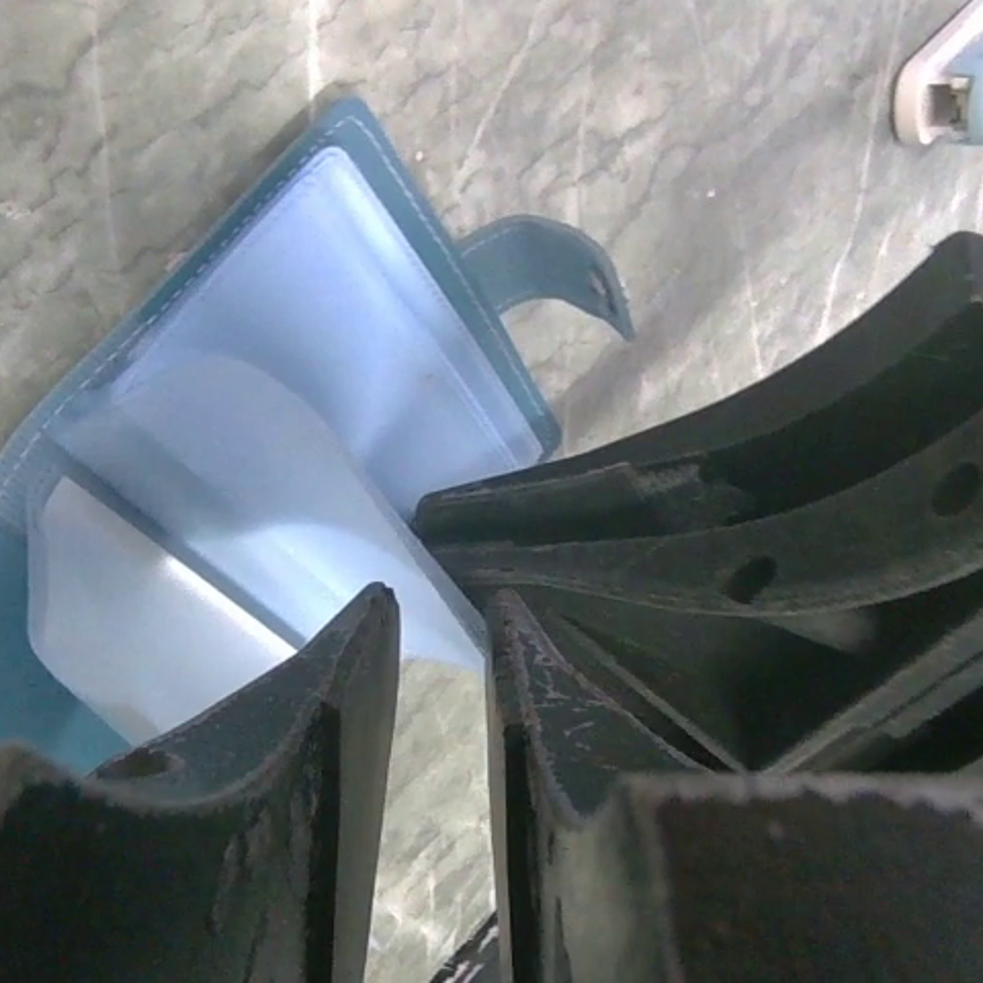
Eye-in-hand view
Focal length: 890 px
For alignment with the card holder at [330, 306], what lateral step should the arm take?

2.2 centimetres left

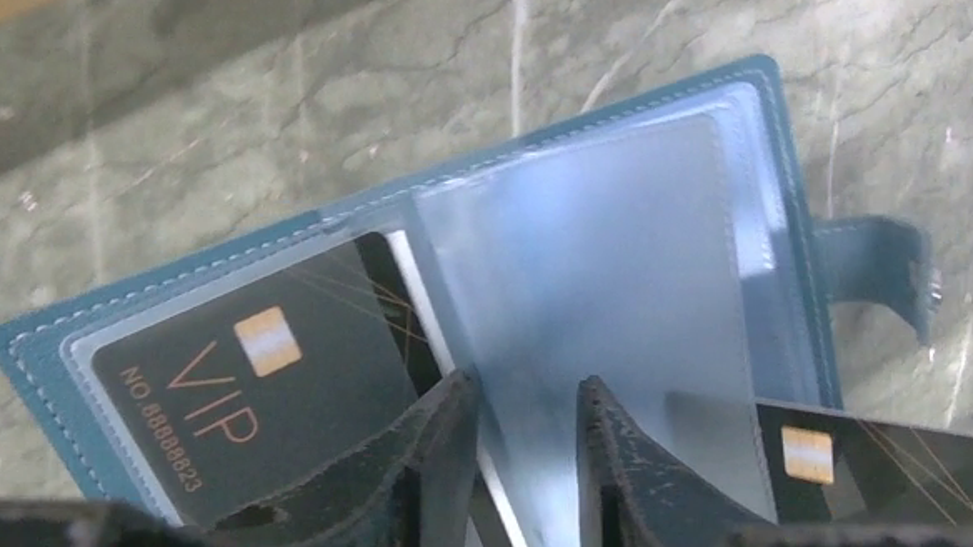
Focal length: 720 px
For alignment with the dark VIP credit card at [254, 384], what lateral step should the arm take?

5.2 centimetres left

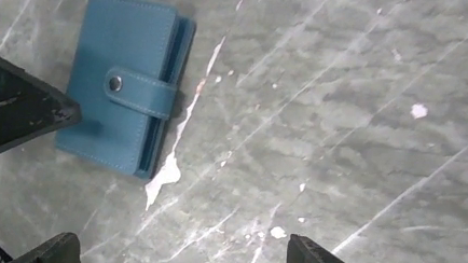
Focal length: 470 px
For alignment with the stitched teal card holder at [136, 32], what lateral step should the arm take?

3.4 centimetres left

